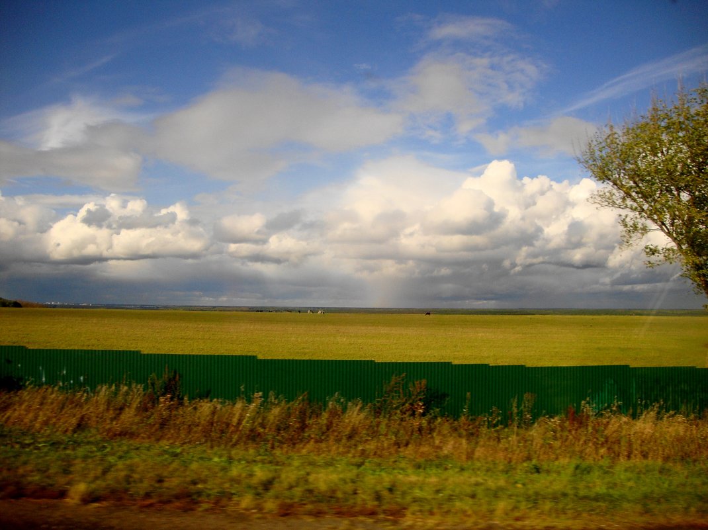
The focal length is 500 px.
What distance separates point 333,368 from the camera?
1623 centimetres

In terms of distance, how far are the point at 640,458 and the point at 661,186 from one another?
1165 cm

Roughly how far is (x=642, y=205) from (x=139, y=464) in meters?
18.6

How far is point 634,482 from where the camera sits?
827 cm

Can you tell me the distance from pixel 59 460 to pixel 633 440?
11.5 m

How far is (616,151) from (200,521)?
1932 centimetres

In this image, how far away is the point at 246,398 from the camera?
16.1 metres

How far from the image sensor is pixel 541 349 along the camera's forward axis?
47750 mm

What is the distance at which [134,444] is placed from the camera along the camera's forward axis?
31.6 feet

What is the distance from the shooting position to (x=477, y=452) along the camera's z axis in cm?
1009

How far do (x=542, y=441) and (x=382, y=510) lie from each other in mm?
6163

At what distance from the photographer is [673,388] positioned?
56.2 feet

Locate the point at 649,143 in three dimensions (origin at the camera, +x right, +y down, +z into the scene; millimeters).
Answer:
(10643, -4362, 18078)

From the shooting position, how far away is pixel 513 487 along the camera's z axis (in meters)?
7.76

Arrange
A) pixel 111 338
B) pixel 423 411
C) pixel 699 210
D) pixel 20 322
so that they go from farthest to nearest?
pixel 20 322 → pixel 111 338 → pixel 699 210 → pixel 423 411

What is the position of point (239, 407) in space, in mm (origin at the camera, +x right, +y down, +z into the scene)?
(-2696, 3375, 11852)

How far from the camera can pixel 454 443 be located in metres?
10.7

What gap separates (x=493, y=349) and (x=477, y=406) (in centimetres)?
3163

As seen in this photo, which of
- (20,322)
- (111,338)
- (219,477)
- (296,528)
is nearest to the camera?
(296,528)

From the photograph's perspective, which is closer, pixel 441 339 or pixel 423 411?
pixel 423 411

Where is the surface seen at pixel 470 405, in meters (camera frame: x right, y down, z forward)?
(3.70, 4.47, 15.98)

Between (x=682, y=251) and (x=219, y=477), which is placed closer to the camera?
(x=219, y=477)

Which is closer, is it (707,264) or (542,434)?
(542,434)
